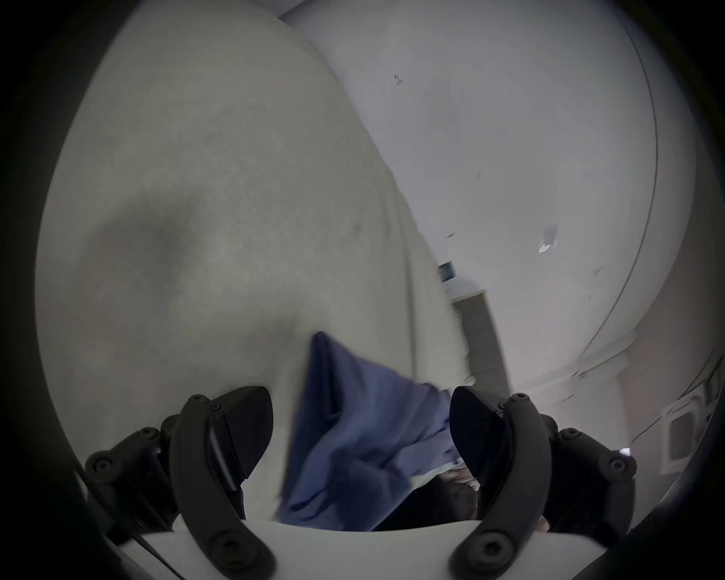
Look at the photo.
**what is distance of the spot at (337,115) to the camera**
1.2 feet

**Estimate the camera's range to the spot at (475,230).**
4.2 feet

**how much further is the spot at (527,380) than the spot at (532,240) from the cam**
7.6 feet

**How far does the spot at (233,378) sit from the spot at (475,230)?**
5.0 feet

**What's the depth of the spot at (537,324) in this frame?**
6.7 feet

**closer to camera: the spot at (233,378) or the spot at (450,327)?**
the spot at (233,378)

